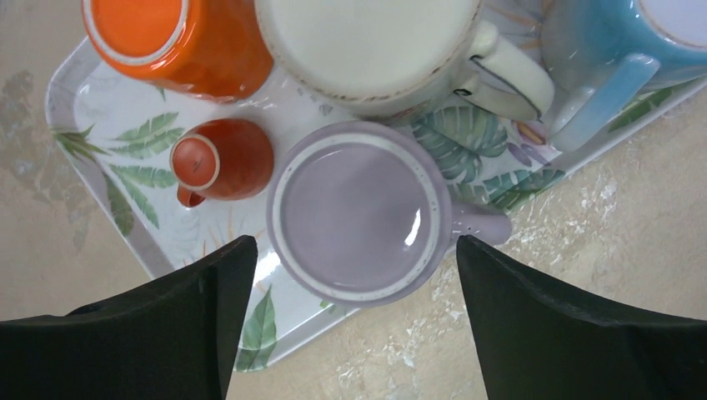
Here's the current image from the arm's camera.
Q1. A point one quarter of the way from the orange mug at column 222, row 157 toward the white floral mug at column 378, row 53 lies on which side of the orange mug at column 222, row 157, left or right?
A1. right

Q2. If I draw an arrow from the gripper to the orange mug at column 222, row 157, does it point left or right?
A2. left

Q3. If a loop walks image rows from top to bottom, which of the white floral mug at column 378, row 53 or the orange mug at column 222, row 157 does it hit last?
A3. the orange mug

